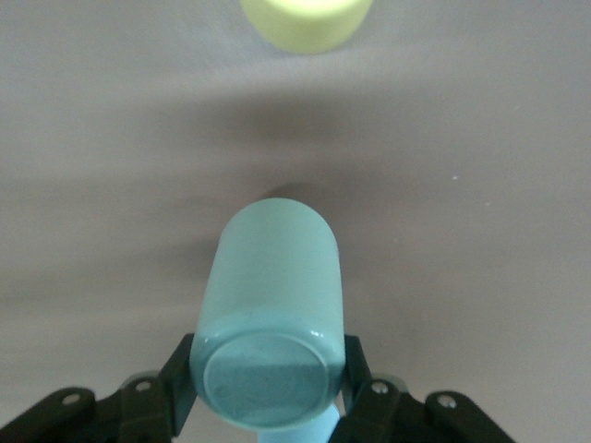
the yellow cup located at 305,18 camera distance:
5.6 inches.
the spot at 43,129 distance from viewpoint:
8.7 inches.
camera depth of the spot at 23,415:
3.9 inches.
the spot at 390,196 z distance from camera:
9.7 inches.
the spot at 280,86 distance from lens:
8.5 inches.
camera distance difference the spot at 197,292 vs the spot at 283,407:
5.6 inches.
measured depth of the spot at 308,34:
6.6 inches.
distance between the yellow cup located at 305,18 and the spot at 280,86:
3.0 inches.
